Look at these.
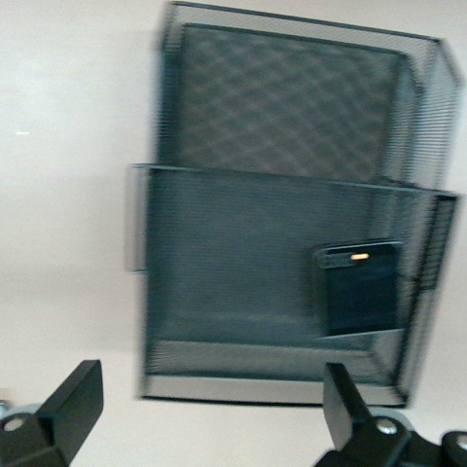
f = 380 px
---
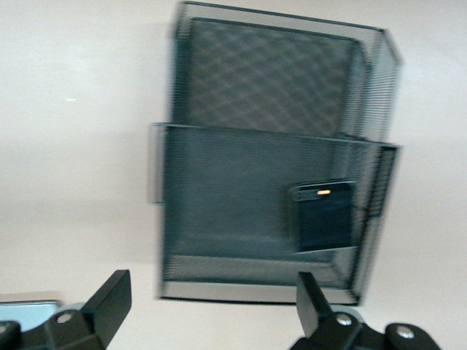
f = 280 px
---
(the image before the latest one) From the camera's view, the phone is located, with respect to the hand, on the right.
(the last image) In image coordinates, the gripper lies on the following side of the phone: left.
